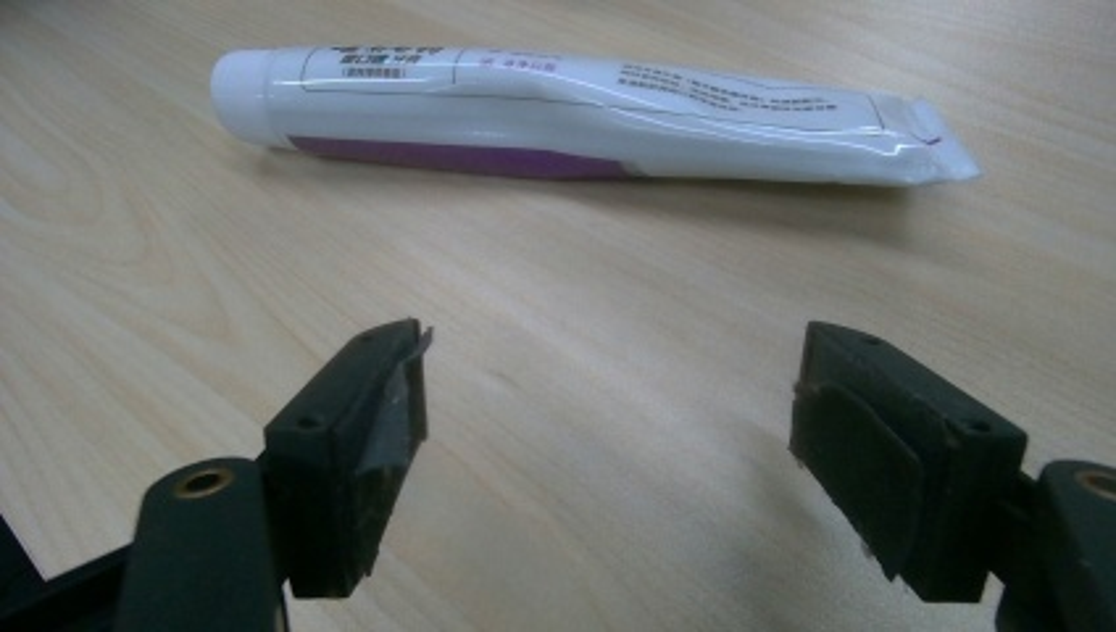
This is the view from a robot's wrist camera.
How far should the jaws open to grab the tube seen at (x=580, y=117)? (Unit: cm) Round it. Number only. 3
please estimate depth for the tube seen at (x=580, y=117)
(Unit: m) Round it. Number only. 0.14
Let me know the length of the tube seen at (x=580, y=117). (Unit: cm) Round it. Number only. 20
